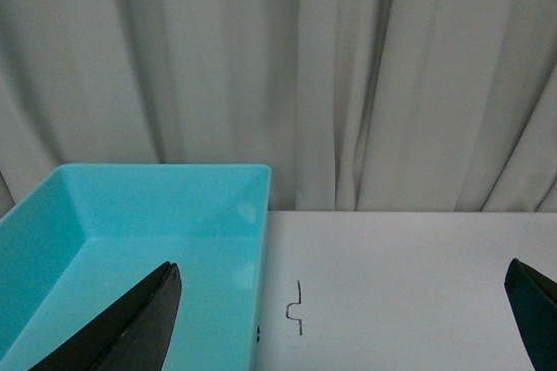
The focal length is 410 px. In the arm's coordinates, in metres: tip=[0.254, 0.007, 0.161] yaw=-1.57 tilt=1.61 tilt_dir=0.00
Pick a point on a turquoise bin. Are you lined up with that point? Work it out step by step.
Turquoise bin: pixel (99, 255)
Going straight down, the gripper lands: below the picture
Error right in the picture ≈ -0.238 m
Error up in the picture ≈ 0.298 m
Picture right, in the arm's axes = (cos(yaw), sin(yaw)) = (cos(-1.57), sin(-1.57)) = (0.001, -1.000)
Picture up, in the arm's axes = (-sin(yaw), cos(yaw)) = (1.000, 0.001)
Move = error right × picture right + error up × picture up = -0.238 × (0.001, -1.000) + 0.298 × (1.000, 0.001) = (0.298, 0.238) m
Target = tip + move = (0.254, 0.007) + (0.298, 0.238) = (0.552, 0.245) m
Distance to move = √(0.298² + 0.238²) = 0.381 m
Lined up (within 0.02 m)? 0.381 ≥ 0.02, so no
